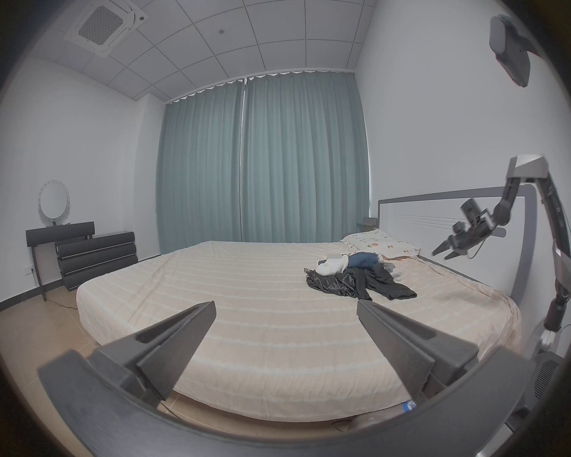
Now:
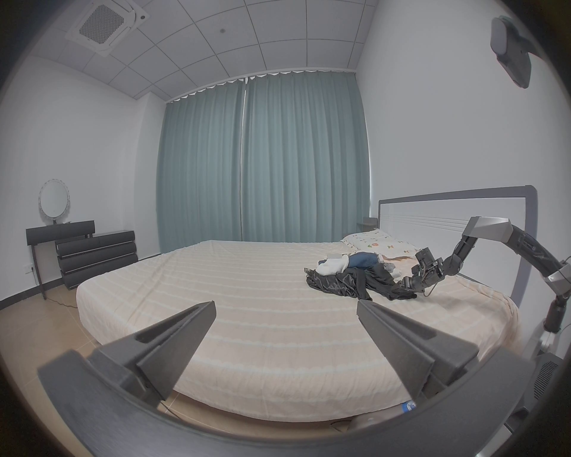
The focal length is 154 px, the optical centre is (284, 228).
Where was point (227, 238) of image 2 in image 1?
[227, 238]
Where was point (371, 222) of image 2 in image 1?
[371, 222]
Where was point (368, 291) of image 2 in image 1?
[368, 291]
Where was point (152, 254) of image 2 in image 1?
[152, 255]
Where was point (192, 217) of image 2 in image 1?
[192, 218]
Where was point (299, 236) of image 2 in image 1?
[299, 236]
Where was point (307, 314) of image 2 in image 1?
[307, 315]
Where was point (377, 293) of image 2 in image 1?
[377, 293]
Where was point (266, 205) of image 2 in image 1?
[266, 206]
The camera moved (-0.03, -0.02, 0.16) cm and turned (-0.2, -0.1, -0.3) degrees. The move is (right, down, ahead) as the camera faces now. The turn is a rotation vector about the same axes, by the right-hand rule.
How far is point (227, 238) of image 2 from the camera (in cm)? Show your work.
In image 1: (227, 238)
Lens distortion: small
With the camera's turn undone = (227, 238) rotated by (0.2, 0.1, 0.3) degrees = (227, 237)
Shift in y = 237 − 238 = -1 px, too small to triangulate
Depth by eye ≈ 210.7 cm
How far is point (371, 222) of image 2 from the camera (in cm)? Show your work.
In image 1: (371, 222)
Lens distortion: too large to triangulate
Depth by eye ≈ 169.1 cm
